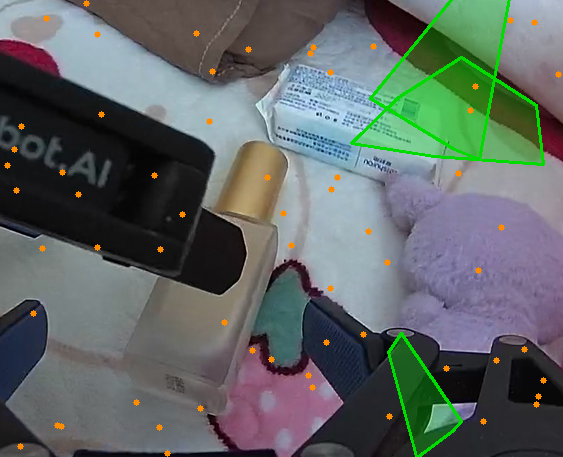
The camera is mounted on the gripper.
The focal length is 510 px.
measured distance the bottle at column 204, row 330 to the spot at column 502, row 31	21.2 cm
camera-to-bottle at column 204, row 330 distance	16.1 cm
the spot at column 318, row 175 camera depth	23.5 cm
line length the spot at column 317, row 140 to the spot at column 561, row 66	14.7 cm
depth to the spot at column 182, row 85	26.1 cm
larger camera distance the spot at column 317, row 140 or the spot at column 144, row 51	the spot at column 144, row 51
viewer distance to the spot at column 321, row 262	20.7 cm
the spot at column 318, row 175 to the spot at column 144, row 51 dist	12.6 cm
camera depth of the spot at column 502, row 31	24.2 cm
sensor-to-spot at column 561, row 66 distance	24.2 cm
